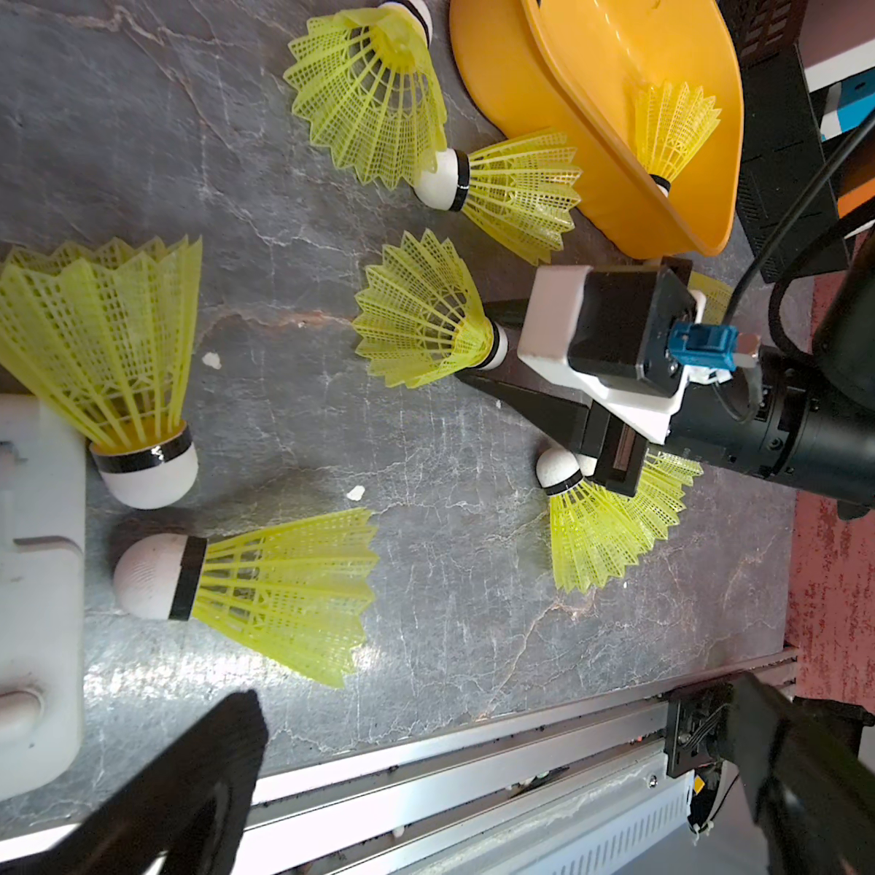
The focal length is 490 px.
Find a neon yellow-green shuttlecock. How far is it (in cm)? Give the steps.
Pixel: (362, 77)
Opposite edges: (296, 115), (438, 82)
Size in pixels = sqrt((438 - 296)**2 + (115 - 82)**2) = 146 px
Real size ~ 6.1 cm
Depth = focal length * real size / size in pixels = 490 * 6.1 / 146 = 20.5 cm
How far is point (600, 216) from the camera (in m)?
0.33
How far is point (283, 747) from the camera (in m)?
0.21
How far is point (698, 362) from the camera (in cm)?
14.5
